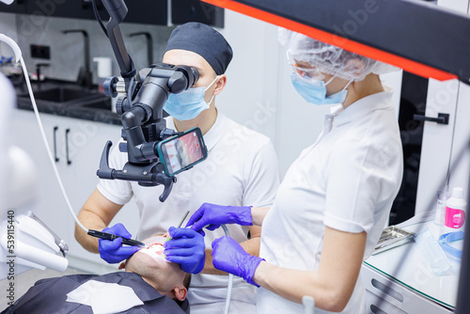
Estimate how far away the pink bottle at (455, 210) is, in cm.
165.6
